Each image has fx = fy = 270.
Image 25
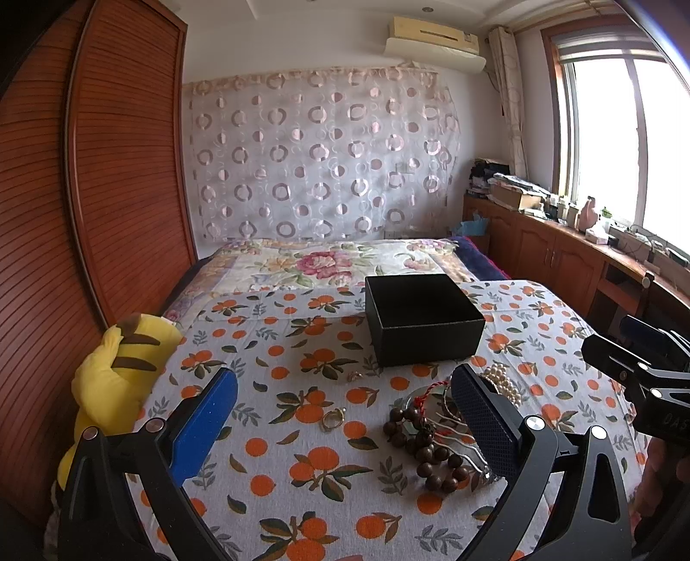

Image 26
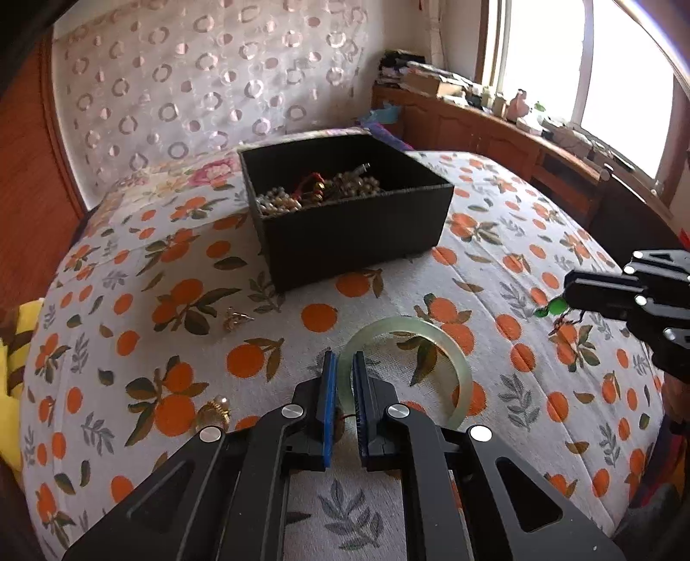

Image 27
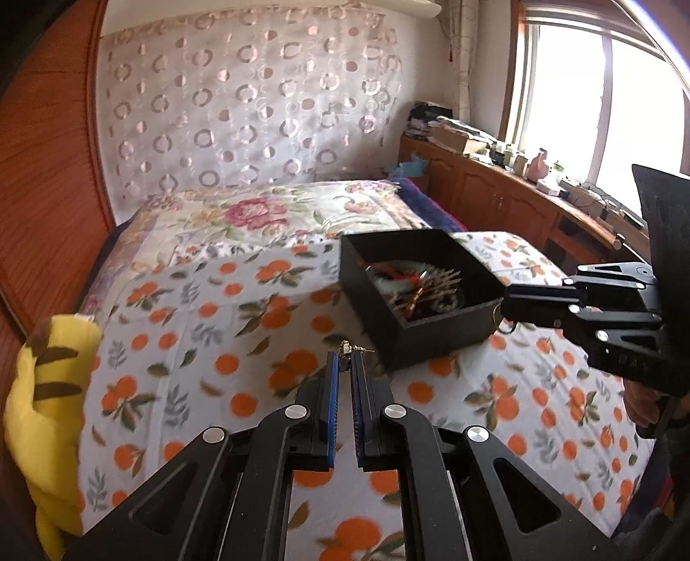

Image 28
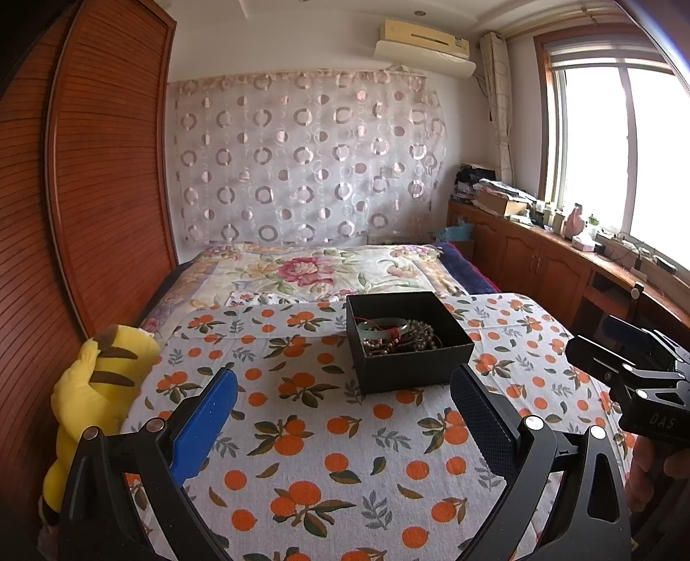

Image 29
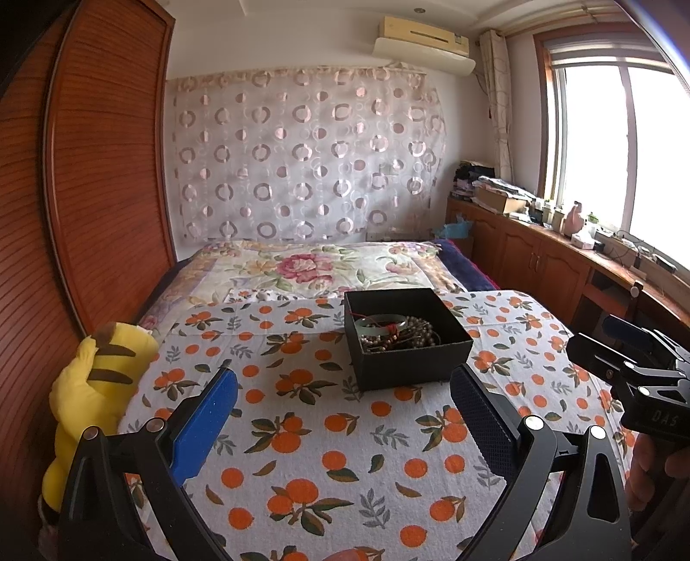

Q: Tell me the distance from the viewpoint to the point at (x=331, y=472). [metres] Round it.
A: Around 0.2 meters.
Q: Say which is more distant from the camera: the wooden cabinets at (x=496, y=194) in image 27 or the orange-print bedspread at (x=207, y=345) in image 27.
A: The wooden cabinets is farther.
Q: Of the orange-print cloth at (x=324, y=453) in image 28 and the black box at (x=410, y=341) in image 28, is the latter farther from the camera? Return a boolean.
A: true
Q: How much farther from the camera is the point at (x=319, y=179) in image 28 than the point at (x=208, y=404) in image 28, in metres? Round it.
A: 1.9 meters.
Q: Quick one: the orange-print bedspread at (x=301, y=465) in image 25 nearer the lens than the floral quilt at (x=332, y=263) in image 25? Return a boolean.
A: true
